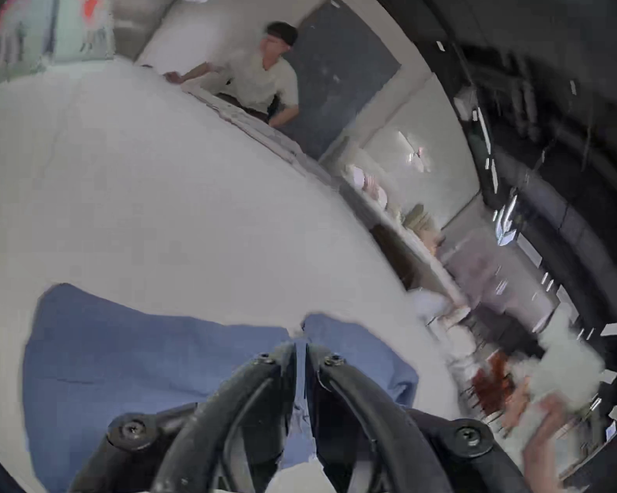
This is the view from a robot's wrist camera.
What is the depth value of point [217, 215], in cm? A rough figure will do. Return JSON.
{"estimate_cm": 31}

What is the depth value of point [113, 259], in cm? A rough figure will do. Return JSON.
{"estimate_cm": 15}

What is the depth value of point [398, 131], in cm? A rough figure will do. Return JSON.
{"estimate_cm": 309}

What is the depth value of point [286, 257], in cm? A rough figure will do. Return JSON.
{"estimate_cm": 36}

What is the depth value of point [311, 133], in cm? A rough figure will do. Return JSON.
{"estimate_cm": 283}

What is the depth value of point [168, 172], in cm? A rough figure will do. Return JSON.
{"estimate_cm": 29}

